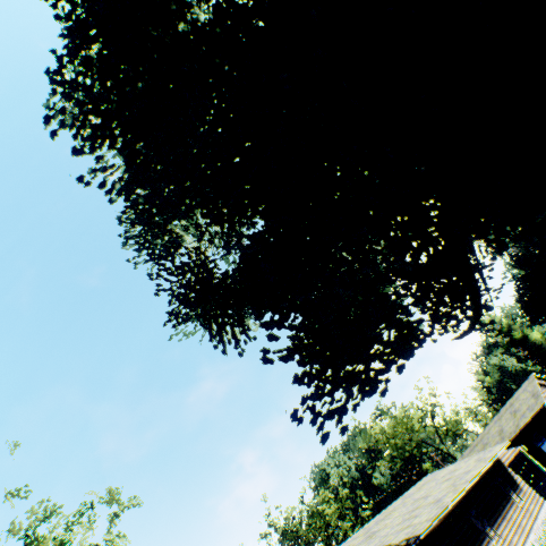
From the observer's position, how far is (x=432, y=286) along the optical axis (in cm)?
1316

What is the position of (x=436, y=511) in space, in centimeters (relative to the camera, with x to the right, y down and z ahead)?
(733, 1066, 1557)

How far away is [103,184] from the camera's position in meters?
14.0

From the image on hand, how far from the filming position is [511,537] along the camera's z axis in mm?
17409

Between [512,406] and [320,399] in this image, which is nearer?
[320,399]

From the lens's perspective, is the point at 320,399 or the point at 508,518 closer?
the point at 320,399

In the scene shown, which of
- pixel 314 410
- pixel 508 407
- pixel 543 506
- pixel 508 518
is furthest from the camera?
pixel 508 407

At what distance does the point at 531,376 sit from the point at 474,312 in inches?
1173

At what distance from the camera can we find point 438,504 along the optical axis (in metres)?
16.5

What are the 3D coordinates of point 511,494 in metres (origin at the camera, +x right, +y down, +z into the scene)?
(15.62, 14.52, 22.57)

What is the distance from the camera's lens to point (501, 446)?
22569 millimetres

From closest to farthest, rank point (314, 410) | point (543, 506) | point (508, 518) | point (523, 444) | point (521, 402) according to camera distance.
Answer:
point (314, 410) → point (508, 518) → point (543, 506) → point (523, 444) → point (521, 402)

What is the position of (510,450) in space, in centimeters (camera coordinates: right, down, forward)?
(1725, 1290, 2511)

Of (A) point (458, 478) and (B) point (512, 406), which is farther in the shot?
(B) point (512, 406)

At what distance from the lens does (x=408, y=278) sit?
37.3 ft

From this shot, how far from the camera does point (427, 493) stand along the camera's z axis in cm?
2038

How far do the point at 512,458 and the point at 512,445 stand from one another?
3.67m

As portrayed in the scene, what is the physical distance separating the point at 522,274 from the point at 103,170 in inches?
3241

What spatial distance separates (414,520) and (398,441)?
68.2 meters

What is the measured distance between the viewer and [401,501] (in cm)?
2216

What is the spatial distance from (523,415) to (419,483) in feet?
39.0

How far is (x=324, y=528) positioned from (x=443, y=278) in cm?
5833

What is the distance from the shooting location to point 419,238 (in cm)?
828
